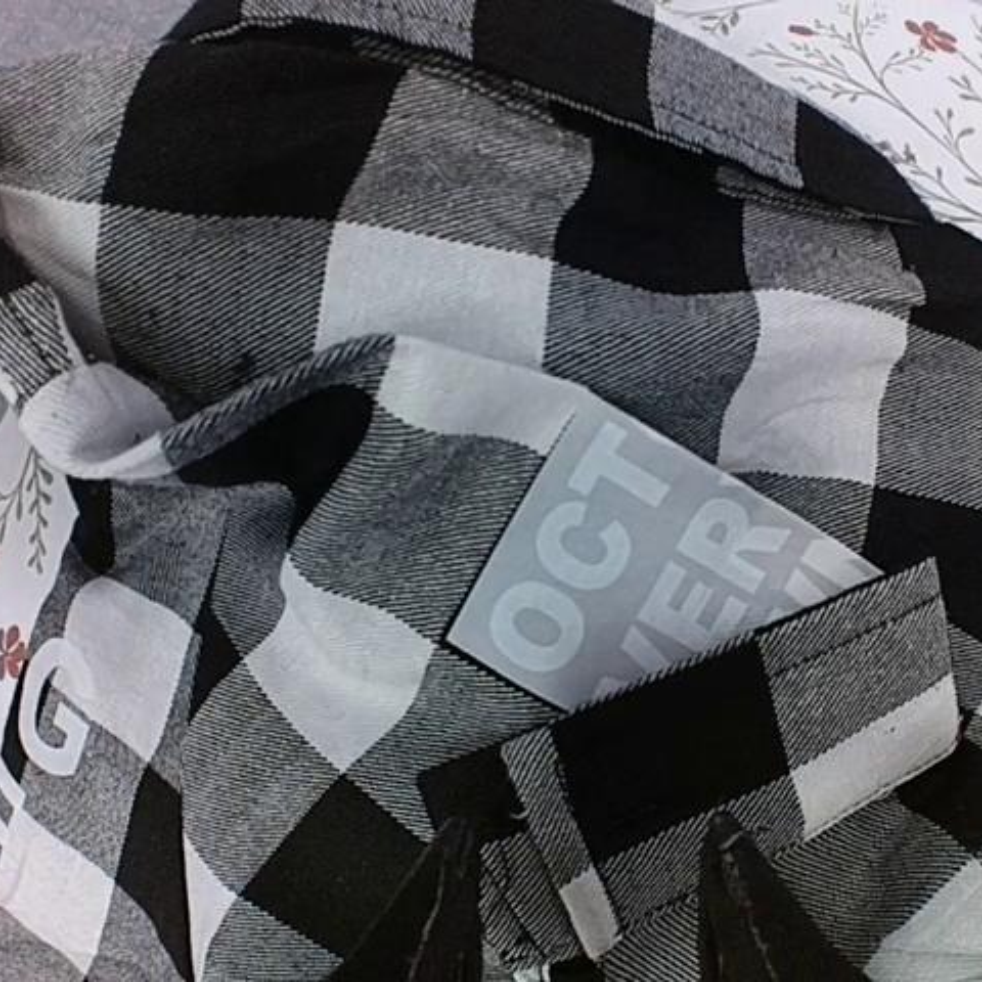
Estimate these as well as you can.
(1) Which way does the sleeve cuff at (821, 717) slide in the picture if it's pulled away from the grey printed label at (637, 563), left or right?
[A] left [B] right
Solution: [B]
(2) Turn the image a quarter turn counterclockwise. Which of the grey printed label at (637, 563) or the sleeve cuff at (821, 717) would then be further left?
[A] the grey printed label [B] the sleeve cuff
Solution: [A]
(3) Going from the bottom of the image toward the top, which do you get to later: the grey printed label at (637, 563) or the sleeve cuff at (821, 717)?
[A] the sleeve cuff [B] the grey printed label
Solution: [B]
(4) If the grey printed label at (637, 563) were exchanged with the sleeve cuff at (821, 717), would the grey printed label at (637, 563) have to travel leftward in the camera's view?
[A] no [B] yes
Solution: [A]
